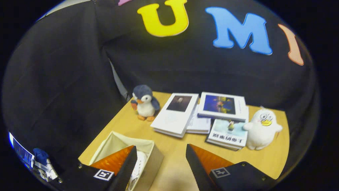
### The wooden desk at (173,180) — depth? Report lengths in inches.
about 12.1 in

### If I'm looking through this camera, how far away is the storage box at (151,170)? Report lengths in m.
about 0.283 m

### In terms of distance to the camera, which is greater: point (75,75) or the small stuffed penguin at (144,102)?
point (75,75)

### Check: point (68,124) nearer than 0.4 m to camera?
no

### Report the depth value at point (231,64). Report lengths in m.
about 0.516 m

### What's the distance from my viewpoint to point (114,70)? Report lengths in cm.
about 108.4 cm

